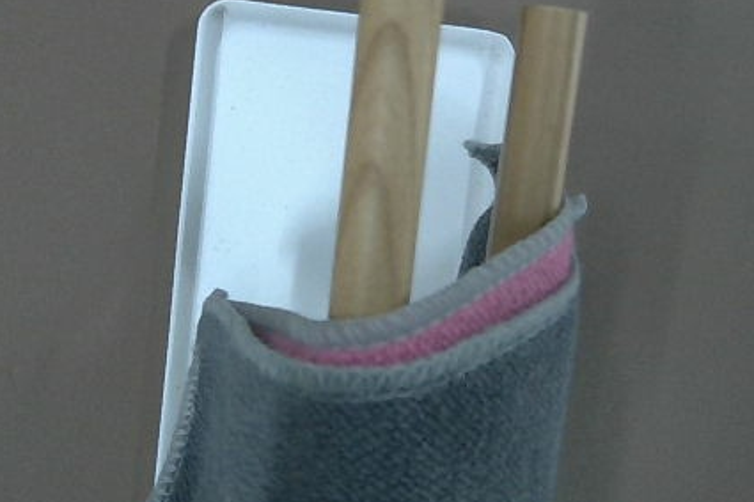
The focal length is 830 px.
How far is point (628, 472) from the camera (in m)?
0.311
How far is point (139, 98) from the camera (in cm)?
26.5
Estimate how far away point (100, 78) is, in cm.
26.3
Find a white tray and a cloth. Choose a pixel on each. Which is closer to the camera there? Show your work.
White tray: pixel (270, 103), depth ≈ 27.2 cm
Cloth: pixel (419, 451), depth ≈ 14.8 cm
Depths: 14.8 < 27.2
Answer: cloth
